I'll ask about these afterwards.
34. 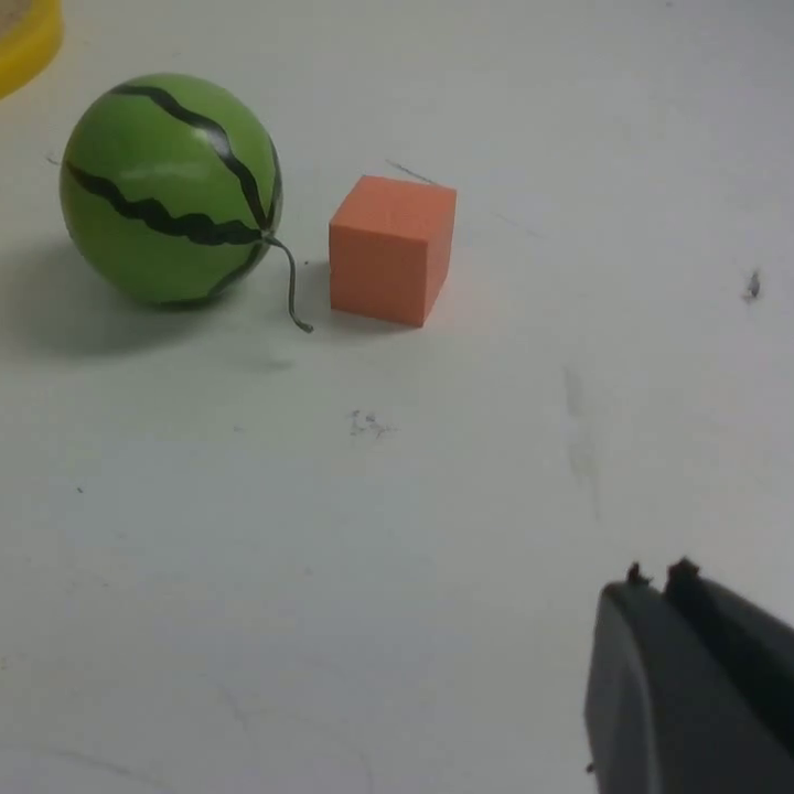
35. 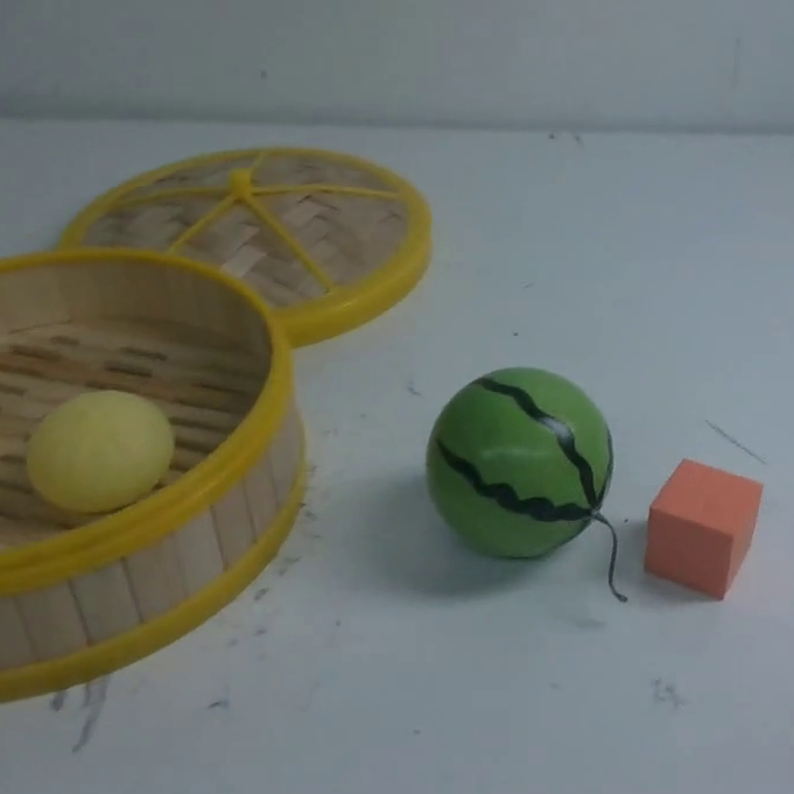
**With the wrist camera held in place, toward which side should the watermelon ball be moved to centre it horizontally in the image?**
Left

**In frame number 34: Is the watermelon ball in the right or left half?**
Left

